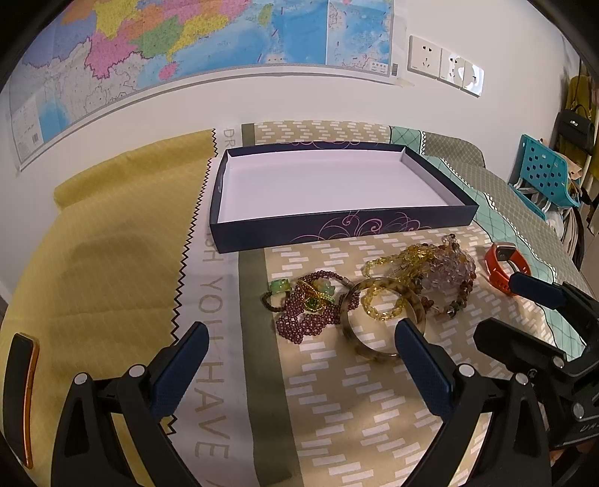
The spot at (269, 102) vs the spot at (480, 209): is the first one nearer the camera? Return a boolean.
False
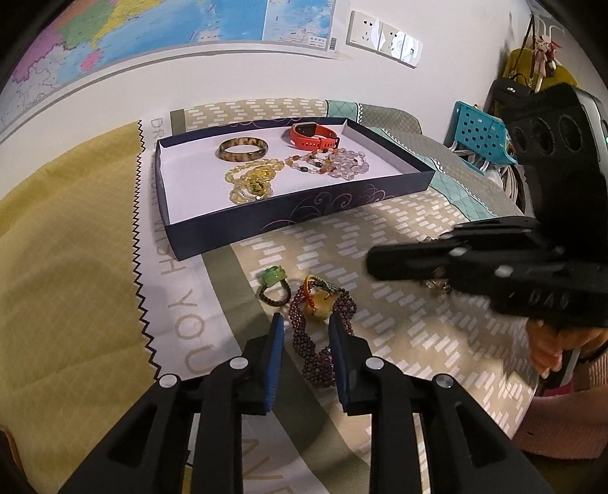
The spot at (287, 404) vs the spot at (463, 190): is the first one nearer the camera? Return a boolean.
True
